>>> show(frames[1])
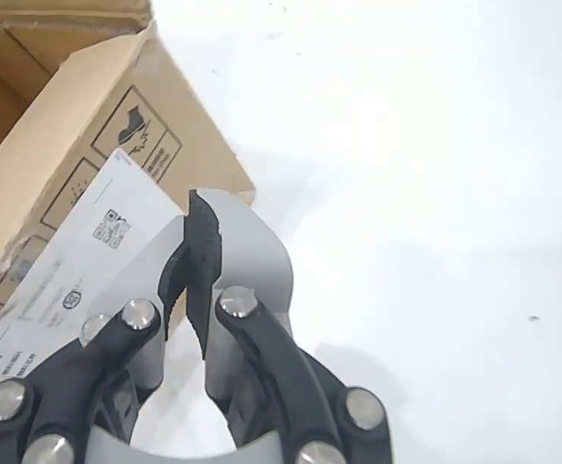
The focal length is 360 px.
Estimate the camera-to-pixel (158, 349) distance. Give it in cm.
8.1 cm.
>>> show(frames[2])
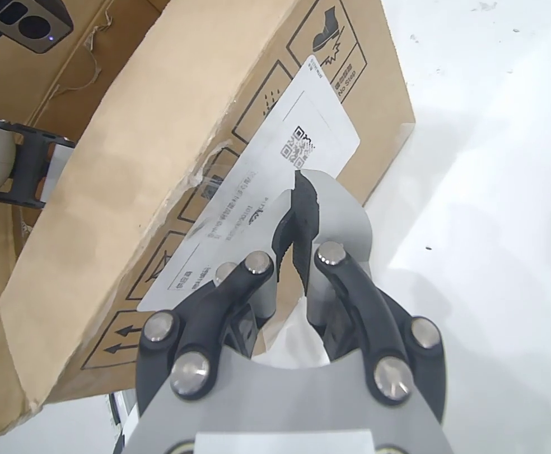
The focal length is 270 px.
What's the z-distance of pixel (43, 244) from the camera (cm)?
14.1 cm.
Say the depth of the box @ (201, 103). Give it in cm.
10.0 cm.
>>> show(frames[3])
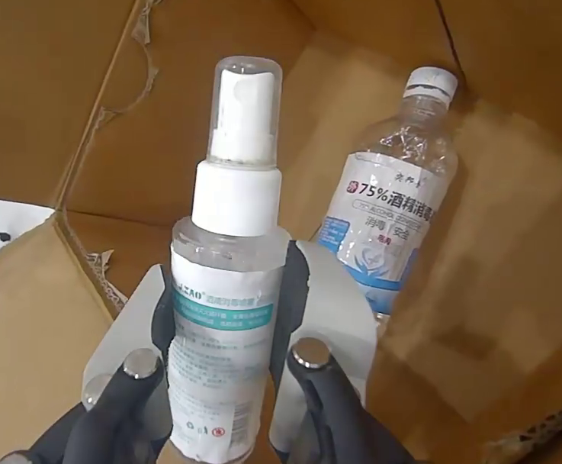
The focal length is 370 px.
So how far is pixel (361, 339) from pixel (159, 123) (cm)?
25.1 cm.
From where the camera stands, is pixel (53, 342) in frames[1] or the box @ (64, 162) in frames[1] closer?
The box @ (64, 162) in frames[1].
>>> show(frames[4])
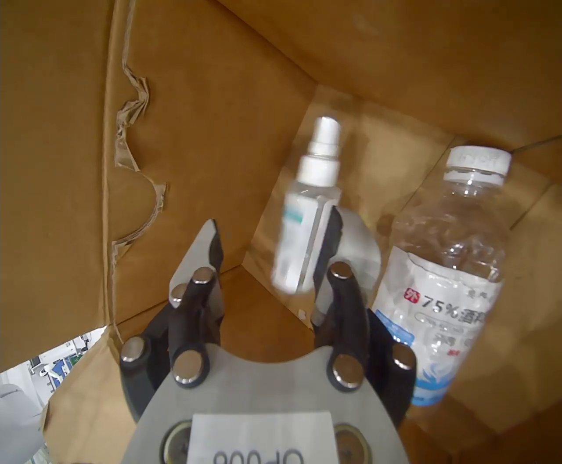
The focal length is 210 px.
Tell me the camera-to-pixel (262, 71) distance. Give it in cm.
13.4 cm.
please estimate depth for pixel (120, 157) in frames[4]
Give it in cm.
10.2 cm.
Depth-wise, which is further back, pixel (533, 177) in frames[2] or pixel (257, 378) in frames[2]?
Pixel (533, 177) in frames[2].
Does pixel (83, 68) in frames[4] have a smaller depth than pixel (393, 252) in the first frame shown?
Yes.
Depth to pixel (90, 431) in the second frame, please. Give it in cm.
34.7 cm.
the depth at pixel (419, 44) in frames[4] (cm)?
6.3 cm.
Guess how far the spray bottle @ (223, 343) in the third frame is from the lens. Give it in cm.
11.1 cm.
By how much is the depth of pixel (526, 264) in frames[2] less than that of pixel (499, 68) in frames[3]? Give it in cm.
5.5 cm.
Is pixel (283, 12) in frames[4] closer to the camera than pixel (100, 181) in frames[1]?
Yes.
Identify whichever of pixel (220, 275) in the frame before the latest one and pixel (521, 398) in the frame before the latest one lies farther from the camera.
Pixel (521, 398) in the frame before the latest one.
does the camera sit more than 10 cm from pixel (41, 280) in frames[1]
Yes.
